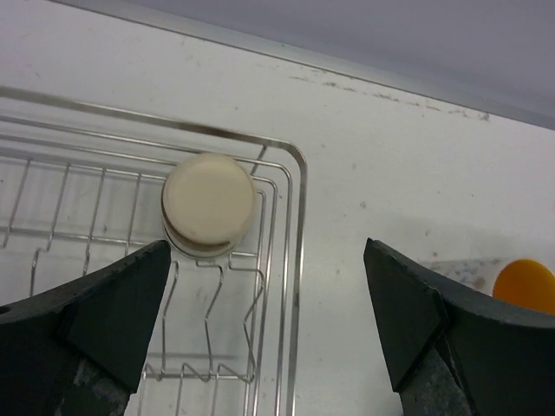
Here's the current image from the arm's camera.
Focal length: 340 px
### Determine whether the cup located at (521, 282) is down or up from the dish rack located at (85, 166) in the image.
Down

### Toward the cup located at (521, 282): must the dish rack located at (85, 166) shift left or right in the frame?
Right

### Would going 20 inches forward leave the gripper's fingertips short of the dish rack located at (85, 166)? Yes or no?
No

